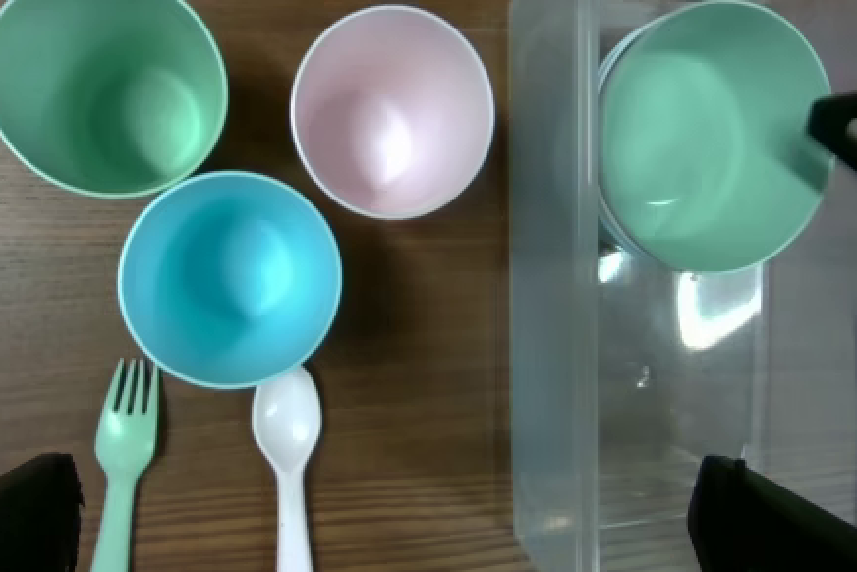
Listing the pink cup seen at column 394, row 109 and the green cup seen at column 712, row 177 by position from left to right, someone accidentally reversed the order. Which ended up first, the pink cup seen at column 394, row 109 or the green cup seen at column 712, row 177?
Answer: the green cup
After swapping the positions of the green cup seen at column 712, row 177 and the pink cup seen at column 394, row 109 in an editor, which side of the green cup seen at column 712, row 177 is the pink cup seen at column 394, row 109 on, right or left?
Answer: right
